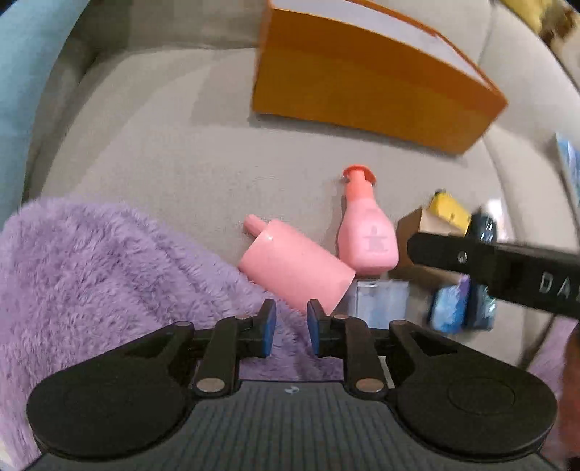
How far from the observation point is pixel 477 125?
0.843 feet

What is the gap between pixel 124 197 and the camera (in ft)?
0.707

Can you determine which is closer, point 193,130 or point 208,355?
point 208,355

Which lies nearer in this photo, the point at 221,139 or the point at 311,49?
the point at 311,49

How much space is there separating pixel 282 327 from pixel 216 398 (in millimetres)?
98

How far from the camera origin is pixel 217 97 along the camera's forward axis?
275 mm

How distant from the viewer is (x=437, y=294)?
242mm

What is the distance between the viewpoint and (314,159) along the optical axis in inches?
10.45

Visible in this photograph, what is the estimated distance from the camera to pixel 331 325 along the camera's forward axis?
10.6 cm

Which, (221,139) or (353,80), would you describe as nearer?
(353,80)

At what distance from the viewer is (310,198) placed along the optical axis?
0.819 ft

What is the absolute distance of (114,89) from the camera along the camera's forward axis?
0.257 metres

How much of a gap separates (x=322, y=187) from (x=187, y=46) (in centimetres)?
31.0

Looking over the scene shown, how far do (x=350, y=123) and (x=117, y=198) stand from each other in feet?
0.821

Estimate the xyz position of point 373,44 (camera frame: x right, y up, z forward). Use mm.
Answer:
(71, 170, 181)

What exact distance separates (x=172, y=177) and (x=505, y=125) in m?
0.714

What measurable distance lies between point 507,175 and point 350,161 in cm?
35.8

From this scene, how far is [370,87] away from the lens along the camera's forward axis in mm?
225

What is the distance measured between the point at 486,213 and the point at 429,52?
0.291 metres

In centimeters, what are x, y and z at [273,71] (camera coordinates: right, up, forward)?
(-1.5, 15.2, 20.9)

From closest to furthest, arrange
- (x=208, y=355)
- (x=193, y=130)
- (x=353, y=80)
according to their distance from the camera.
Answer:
(x=208, y=355) < (x=353, y=80) < (x=193, y=130)

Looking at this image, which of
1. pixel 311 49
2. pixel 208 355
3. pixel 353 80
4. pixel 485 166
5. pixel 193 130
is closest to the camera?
pixel 208 355

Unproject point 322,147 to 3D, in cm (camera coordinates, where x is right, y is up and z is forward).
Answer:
(3.3, 9.9, 27.3)
